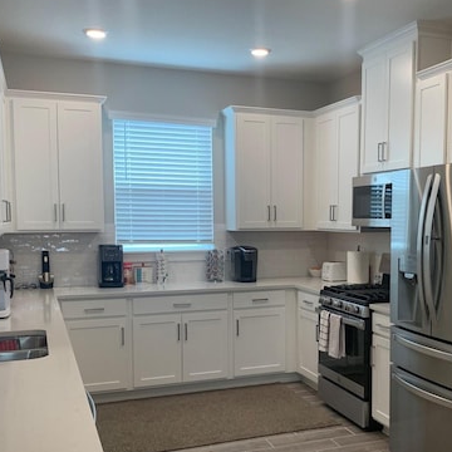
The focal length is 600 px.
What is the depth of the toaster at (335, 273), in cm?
532.0
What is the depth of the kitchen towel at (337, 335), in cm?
425.4
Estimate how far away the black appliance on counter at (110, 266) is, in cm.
498.6
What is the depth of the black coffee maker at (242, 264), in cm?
542.2
